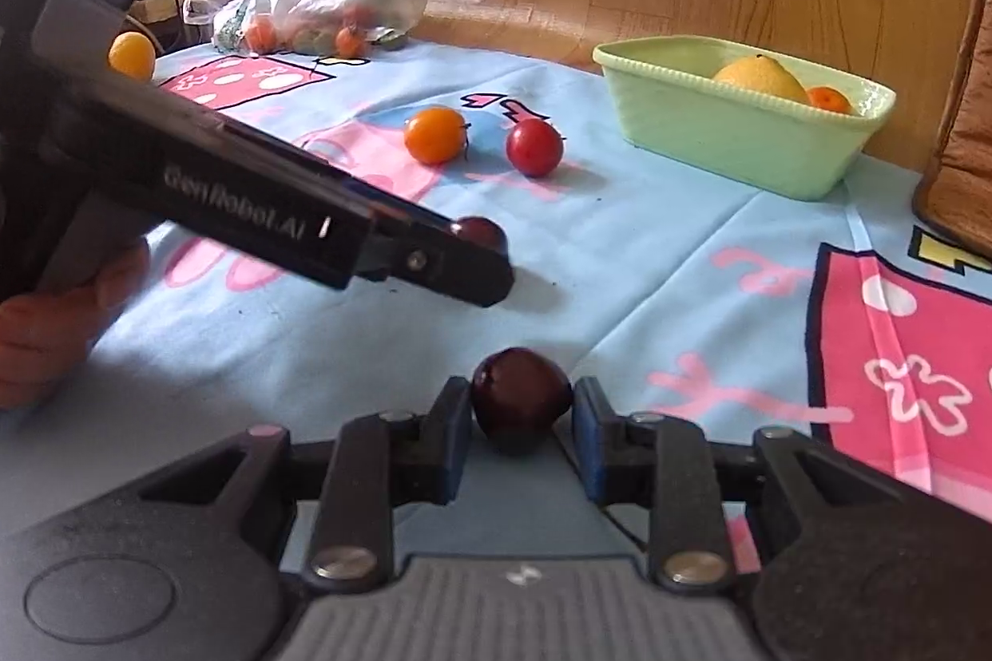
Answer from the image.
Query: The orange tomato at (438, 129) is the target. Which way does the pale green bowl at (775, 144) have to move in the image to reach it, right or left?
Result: left
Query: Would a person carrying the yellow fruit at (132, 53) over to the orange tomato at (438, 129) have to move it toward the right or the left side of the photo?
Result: right
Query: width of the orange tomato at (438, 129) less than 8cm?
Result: yes
